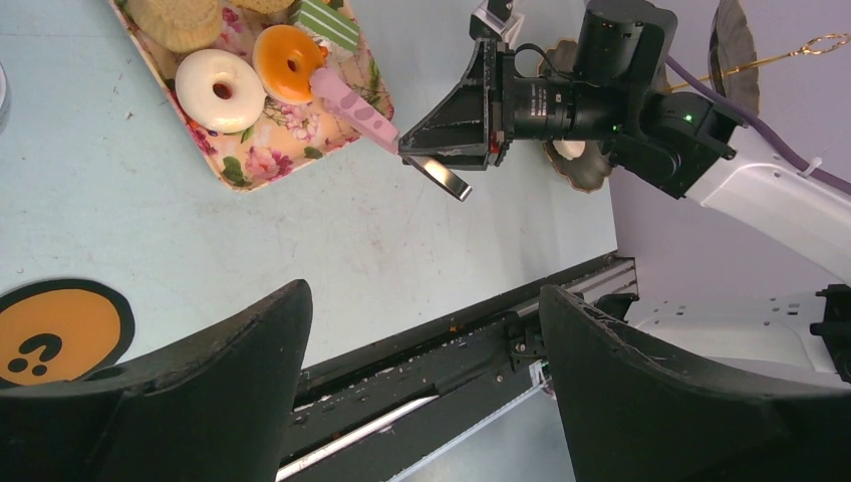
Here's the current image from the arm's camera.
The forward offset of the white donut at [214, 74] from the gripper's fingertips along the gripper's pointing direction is 24.7 cm.
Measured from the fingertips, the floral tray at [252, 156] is 31.3 cm away.
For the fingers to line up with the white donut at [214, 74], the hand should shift 17.2 cm to the left.
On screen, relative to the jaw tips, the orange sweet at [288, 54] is higher.
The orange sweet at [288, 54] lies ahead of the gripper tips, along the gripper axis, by 29.7 cm.
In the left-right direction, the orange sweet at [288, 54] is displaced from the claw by 12.3 cm to the left.
